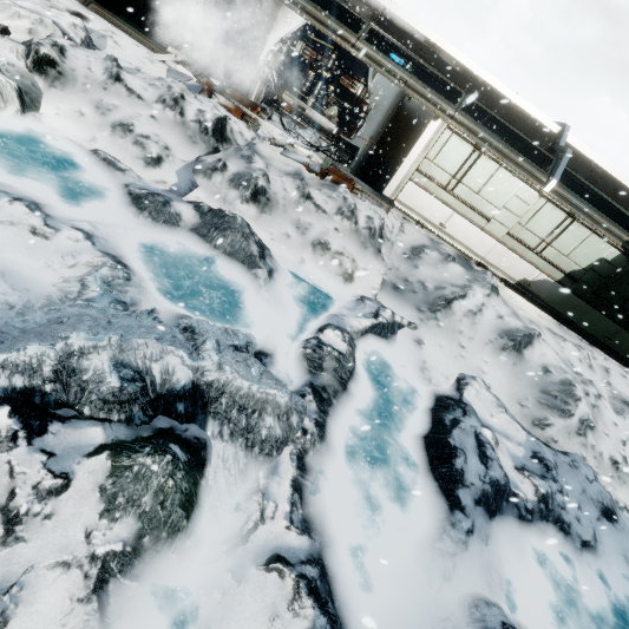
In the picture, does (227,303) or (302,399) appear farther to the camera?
(227,303)

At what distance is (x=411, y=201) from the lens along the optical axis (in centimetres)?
1258

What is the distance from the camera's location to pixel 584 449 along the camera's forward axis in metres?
8.63

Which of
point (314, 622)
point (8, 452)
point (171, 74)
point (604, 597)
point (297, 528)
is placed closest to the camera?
point (8, 452)

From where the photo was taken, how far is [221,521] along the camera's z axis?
3953 mm

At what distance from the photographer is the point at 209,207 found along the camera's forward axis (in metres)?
7.90

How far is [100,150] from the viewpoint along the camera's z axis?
7613 mm

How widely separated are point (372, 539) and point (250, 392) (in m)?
2.44

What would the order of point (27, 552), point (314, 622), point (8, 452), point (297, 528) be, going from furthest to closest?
point (297, 528), point (314, 622), point (8, 452), point (27, 552)

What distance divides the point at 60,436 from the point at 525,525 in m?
6.80

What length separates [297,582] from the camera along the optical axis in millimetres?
3597

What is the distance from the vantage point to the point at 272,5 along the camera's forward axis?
10656 mm

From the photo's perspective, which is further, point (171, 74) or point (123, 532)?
point (171, 74)

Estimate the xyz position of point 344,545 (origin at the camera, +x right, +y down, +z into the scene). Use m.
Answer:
(0.35, 2.79, 4.50)

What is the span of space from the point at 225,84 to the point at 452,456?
11.9 metres

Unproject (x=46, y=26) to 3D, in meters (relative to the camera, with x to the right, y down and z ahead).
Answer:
(-5.79, -6.22, 8.27)

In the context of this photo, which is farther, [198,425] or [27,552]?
[198,425]

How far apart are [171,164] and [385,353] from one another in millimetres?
6184

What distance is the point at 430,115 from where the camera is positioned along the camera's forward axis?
11.4 m

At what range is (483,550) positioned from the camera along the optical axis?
530 cm

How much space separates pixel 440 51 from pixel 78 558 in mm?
15727

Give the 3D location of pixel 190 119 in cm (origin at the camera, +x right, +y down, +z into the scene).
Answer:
(-295, -461, 905)

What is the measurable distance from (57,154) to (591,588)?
1213 cm
